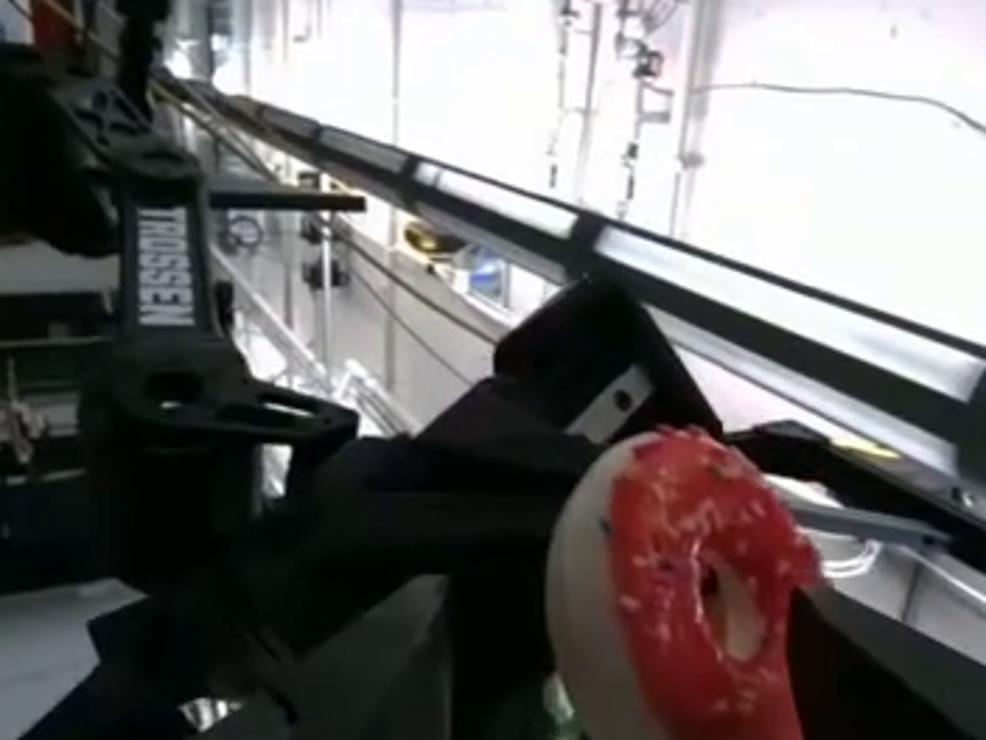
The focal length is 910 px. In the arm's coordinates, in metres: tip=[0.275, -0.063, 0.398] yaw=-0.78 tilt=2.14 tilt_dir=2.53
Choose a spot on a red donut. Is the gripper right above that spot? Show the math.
Red donut: pixel (684, 556)
Going straight down, the gripper lands at: (635, 622)
Error right in the picture ≈ -0.003 m
Error up in the picture ≈ -0.006 m, ignoring height (the point only appears above the landing spot because of the viewpoint)
Picture right, in the arm's axes = (cos(yaw), sin(yaw)) = (cos(-0.78), sin(-0.78)) = (0.711, -0.703)
Picture up, in the arm's axes = (-sin(yaw), cos(yaw)) = (0.703, 0.711)
Move = error right * picture right + error up * picture up = -0.003 * (0.711, -0.703) + (-0.006) * (0.703, 0.711) = (-0.006, -0.002) m
Target = tip + move = (0.275, -0.063) + (-0.006, -0.002) = (0.269, -0.065) m
Length of the move = sqrt((-0.006)^2 + (-0.002)^2) = 0.006 m
Lined up (within 0.02 m)? 0.006 < 0.02, so yes
